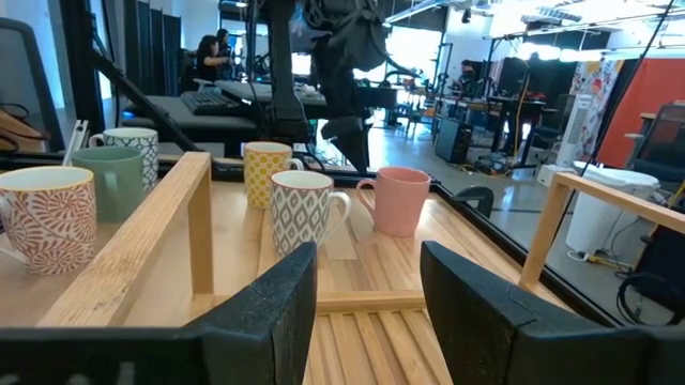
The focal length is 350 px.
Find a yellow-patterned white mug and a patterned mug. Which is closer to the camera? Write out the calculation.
Yellow-patterned white mug: pixel (268, 156), depth ≈ 58.6 cm
Patterned mug: pixel (46, 193), depth ≈ 34.6 cm
Comparison: 34.6 < 58.6
Closer to the camera: patterned mug
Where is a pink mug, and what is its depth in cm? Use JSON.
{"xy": [400, 185], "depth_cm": 54.9}
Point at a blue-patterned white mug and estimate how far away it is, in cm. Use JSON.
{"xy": [139, 138], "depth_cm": 58.8}
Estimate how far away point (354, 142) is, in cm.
53.6
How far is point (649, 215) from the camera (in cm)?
29.3
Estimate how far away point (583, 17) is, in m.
4.587
